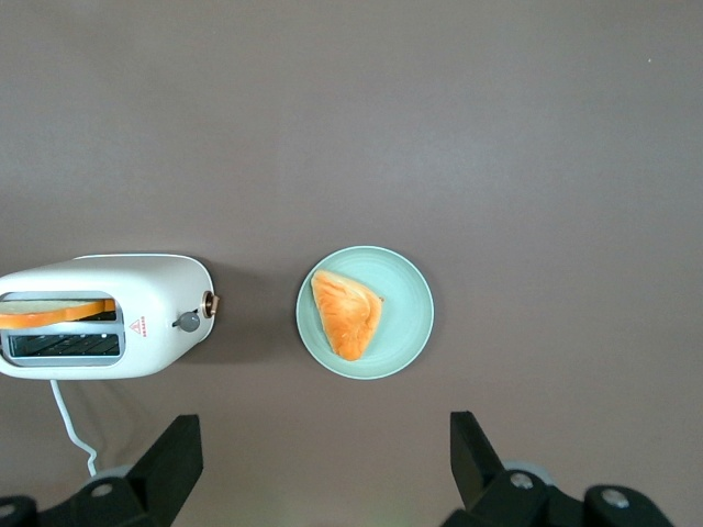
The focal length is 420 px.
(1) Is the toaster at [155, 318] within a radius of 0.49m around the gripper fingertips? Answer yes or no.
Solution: Yes.
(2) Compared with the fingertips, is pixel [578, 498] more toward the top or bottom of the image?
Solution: Bottom.
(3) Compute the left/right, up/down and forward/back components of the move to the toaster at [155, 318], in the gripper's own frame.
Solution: Left by 0.217m, down by 0.049m and forward by 0.313m.
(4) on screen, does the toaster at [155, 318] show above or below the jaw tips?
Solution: Above.
